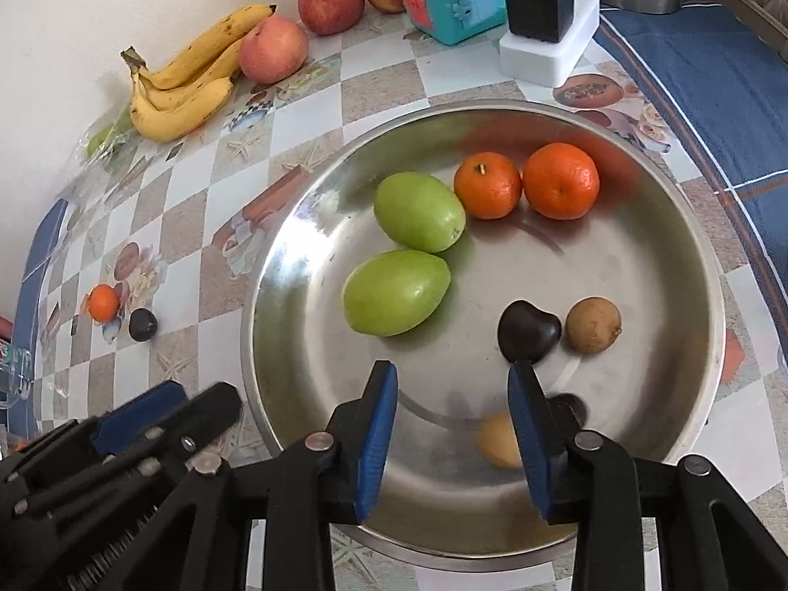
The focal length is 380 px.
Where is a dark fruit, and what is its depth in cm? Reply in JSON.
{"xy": [530, 331], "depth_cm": 15.6}
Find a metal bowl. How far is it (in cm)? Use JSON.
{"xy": [449, 510], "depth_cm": 14.4}
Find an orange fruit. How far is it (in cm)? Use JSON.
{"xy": [560, 180], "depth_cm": 16.9}
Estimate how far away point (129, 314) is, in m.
0.245
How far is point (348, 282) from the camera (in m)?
0.173
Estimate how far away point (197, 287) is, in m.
0.234
